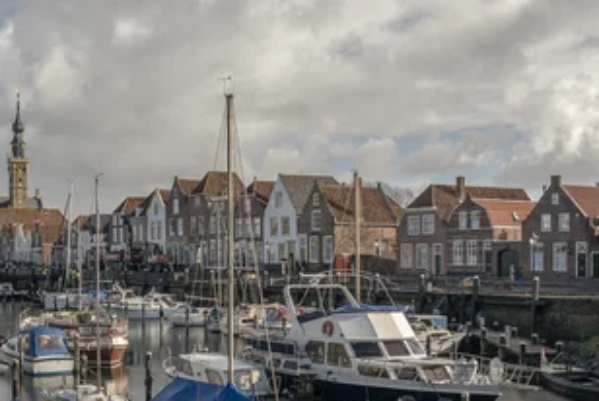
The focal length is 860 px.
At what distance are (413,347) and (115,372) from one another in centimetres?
1955

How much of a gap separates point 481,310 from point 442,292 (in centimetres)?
368

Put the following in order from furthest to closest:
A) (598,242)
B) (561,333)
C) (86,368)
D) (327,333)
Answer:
(598,242), (561,333), (86,368), (327,333)

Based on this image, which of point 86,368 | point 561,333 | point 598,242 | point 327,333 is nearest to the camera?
point 327,333

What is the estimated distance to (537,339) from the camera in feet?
178

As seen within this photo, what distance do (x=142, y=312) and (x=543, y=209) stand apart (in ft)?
109

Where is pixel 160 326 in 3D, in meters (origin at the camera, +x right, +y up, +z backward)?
(-11.71, -10.59, -71.71)

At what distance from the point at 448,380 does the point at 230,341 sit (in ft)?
32.1

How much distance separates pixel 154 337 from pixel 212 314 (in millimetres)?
5885

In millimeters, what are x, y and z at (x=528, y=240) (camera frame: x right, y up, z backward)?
(17601, -3168, -69487)

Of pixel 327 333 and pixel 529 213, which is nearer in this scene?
pixel 327 333

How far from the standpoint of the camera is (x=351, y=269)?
262ft

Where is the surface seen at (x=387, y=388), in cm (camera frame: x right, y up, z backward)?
(304, -652, -3025)

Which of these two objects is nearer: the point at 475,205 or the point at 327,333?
the point at 327,333

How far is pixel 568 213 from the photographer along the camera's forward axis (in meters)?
66.9

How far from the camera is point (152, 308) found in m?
77.2

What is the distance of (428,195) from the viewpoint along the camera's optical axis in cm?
7972

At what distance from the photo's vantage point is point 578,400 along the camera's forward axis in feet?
127

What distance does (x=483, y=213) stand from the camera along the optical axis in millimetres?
74338

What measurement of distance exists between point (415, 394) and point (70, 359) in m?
20.0

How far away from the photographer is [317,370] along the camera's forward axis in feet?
107

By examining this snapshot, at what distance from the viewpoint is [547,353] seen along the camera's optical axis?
50.4 m
